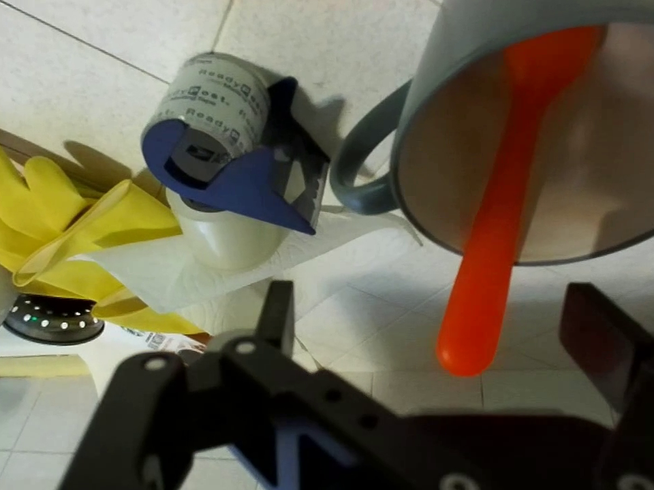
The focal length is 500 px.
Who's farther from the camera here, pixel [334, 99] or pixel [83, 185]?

pixel [83, 185]

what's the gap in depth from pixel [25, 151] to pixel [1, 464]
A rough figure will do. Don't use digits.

twenty-eight centimetres

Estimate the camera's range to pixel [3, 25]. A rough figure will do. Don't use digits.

twenty-five centimetres

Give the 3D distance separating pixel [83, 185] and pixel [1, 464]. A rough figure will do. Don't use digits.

forty-seven centimetres

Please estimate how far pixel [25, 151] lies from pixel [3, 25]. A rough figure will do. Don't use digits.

nine centimetres

